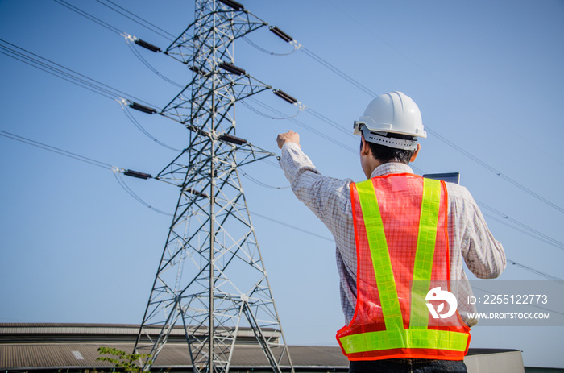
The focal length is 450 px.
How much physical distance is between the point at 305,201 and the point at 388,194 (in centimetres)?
37

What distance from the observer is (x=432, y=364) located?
66.7 inches

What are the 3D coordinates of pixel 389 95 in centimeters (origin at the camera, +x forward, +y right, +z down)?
(233, 56, -47)

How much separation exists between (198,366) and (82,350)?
11.8m

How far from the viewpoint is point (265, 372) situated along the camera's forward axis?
22141 millimetres

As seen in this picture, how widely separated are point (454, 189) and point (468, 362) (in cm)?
2551

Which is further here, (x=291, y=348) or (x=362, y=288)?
(x=291, y=348)

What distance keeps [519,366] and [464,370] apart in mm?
35611

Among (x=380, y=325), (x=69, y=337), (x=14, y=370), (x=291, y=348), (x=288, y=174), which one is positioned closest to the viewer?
(x=380, y=325)

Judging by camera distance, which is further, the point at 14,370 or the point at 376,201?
the point at 14,370

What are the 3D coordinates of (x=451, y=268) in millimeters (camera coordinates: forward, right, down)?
(1854, 702, 340)

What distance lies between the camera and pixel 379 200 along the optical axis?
6.06 feet

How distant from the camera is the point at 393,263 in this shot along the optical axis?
5.87 ft

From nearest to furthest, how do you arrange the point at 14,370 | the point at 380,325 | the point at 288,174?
the point at 380,325
the point at 288,174
the point at 14,370

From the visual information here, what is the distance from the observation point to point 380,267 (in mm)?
1775

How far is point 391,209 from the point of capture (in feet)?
6.01

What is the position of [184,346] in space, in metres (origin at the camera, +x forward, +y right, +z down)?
(27.27, -5.91, 9.72)

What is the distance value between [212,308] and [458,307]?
41.1ft

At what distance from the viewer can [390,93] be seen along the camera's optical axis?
2.36 meters

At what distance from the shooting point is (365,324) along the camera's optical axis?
174 cm

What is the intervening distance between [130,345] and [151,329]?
9.28 ft

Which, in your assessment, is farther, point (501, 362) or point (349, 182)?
point (501, 362)

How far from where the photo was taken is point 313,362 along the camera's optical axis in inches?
985
